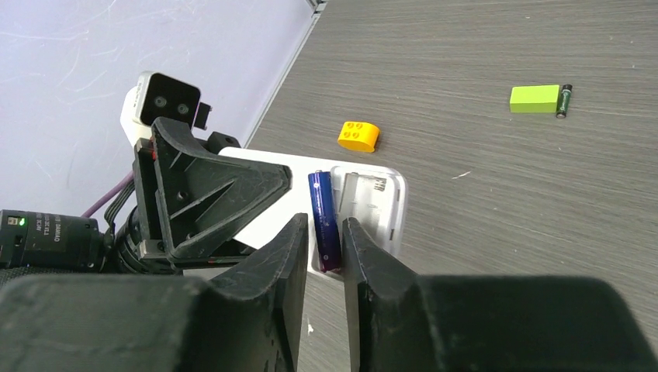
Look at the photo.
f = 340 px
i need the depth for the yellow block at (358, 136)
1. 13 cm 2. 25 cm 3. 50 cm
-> 3
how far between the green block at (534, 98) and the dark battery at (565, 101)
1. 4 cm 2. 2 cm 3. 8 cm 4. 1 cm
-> 1
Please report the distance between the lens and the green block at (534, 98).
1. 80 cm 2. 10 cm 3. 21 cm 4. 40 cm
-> 4
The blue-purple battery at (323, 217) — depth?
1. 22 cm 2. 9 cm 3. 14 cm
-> 3
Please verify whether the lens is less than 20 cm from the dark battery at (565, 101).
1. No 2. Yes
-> 1
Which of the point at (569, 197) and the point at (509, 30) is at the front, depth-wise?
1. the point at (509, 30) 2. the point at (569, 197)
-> 2
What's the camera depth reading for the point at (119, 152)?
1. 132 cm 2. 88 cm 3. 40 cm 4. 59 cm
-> 4
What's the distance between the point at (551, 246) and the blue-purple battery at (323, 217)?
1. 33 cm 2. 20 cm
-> 1
